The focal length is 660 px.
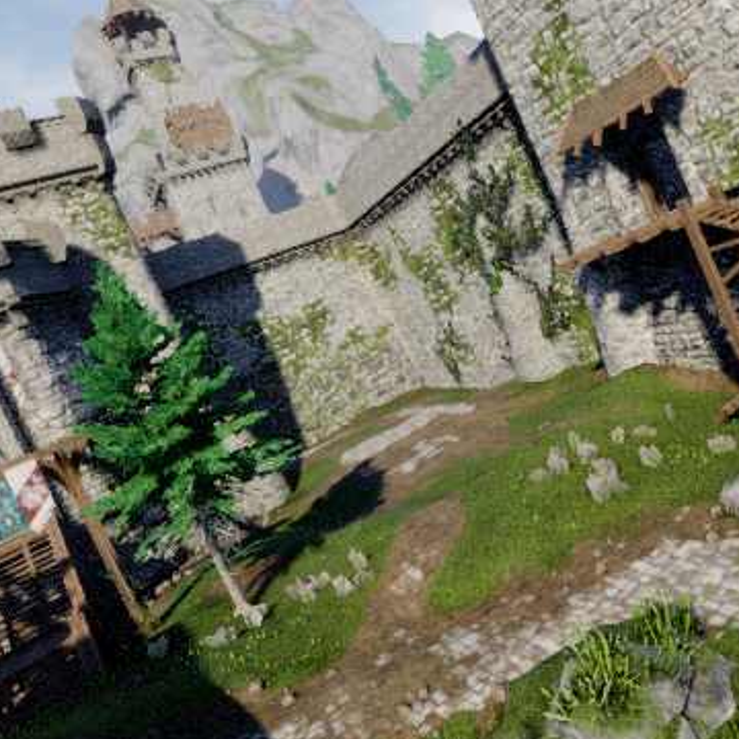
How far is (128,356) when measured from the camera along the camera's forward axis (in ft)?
68.7

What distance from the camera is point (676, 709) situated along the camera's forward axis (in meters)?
8.82

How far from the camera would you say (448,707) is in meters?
12.6

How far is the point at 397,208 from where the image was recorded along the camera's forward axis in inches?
1663

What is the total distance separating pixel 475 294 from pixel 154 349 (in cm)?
2191

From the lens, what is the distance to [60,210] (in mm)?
35281

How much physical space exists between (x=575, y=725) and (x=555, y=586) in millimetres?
6428

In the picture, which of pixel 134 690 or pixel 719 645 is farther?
pixel 134 690

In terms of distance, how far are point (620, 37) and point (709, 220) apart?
7.04 m

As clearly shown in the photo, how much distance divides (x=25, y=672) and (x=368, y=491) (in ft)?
46.0

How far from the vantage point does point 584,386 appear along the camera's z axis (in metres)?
29.9

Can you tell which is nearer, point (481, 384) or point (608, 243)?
point (608, 243)

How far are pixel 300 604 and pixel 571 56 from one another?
20.0 metres

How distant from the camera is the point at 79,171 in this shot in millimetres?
35398

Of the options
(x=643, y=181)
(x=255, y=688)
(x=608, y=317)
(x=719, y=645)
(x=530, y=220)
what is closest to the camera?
(x=719, y=645)

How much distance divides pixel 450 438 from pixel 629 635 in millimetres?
22318

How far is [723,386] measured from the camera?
20618 mm

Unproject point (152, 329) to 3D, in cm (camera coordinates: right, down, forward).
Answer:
(-632, -129, 2112)

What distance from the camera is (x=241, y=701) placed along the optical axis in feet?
51.5

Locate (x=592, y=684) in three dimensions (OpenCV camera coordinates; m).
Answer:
(3.18, 4.43, 9.17)

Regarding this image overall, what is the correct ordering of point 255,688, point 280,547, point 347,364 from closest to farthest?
point 255,688
point 280,547
point 347,364

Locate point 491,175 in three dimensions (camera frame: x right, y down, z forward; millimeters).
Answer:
(6424, -10100, 32914)

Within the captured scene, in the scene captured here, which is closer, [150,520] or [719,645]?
[719,645]
